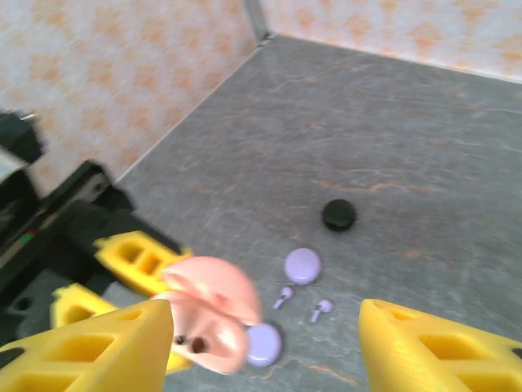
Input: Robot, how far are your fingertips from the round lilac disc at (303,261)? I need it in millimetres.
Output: 341
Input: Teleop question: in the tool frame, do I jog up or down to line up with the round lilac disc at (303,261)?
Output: down
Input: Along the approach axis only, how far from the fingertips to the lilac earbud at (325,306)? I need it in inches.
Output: 8.8
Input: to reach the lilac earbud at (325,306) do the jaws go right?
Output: Yep
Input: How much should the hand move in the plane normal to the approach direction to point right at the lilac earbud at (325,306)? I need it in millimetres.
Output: right 75 / down 226
